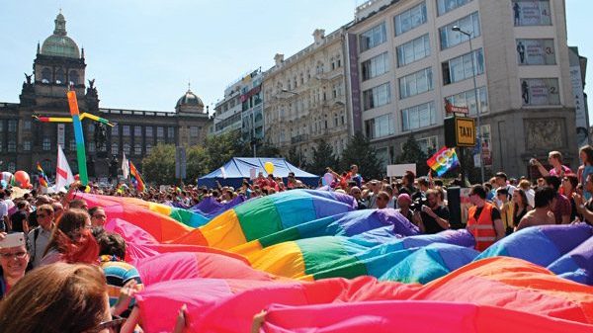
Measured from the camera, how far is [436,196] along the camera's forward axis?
841 cm

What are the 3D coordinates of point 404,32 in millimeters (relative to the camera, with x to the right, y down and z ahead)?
(10042, -12473, 47750)

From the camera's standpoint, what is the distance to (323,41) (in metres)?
59.3

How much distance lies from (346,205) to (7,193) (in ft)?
35.4

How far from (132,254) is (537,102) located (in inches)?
1511

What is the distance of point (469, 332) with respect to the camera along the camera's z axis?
9.48ft

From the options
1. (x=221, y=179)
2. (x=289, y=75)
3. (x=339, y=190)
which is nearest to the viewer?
(x=339, y=190)

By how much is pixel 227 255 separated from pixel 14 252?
302 centimetres

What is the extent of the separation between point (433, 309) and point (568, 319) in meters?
0.92

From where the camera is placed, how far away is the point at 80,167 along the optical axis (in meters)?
12.5

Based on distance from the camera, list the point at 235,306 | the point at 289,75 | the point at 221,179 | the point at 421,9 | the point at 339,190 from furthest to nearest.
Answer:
the point at 289,75, the point at 421,9, the point at 221,179, the point at 339,190, the point at 235,306

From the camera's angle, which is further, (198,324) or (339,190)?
(339,190)

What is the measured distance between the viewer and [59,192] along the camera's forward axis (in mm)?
16500

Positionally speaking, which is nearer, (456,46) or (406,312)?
(406,312)

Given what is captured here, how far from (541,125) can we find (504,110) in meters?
2.89

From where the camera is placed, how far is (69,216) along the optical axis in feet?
13.0

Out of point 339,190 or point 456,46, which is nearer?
point 339,190

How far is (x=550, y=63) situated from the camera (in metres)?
39.3

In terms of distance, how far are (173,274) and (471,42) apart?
40.6 m

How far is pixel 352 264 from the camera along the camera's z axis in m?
6.18

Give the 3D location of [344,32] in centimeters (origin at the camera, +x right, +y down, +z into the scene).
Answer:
(511, -1434, 5491)

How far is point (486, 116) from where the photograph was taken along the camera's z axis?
130 feet

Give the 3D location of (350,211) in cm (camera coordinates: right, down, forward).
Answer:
(95, 80, 907)
